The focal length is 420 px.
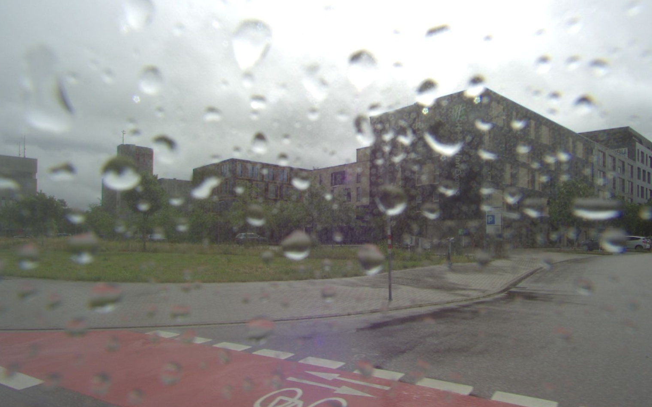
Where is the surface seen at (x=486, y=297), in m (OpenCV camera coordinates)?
(3.95, 2.22, 10.19)

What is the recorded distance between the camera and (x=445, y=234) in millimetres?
46068

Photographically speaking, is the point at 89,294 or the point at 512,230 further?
the point at 512,230

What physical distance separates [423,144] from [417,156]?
155 centimetres

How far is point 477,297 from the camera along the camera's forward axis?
32.6ft

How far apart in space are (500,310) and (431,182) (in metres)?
40.9

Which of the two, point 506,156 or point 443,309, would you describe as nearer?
point 443,309

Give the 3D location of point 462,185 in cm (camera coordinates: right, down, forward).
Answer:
(1456, -184, 4489)

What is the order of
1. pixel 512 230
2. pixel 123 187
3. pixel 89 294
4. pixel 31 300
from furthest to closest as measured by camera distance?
1. pixel 512 230
2. pixel 123 187
3. pixel 89 294
4. pixel 31 300

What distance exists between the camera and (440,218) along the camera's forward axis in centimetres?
4655

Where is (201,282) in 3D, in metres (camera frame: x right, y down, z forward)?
(-3.46, 2.13, 11.66)

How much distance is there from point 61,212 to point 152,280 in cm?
3136

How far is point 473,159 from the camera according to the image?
44162mm

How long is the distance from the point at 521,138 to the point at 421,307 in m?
47.2

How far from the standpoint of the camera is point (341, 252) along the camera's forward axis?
25050 millimetres

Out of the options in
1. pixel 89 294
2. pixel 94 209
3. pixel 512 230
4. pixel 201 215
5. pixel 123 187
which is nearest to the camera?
pixel 89 294

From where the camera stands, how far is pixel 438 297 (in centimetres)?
994

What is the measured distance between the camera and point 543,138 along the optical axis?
177 feet

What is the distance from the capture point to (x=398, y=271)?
16.4 metres

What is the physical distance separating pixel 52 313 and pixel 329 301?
5.18 metres

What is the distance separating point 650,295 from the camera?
1034 centimetres

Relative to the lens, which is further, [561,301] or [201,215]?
[201,215]

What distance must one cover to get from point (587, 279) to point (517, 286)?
3651mm
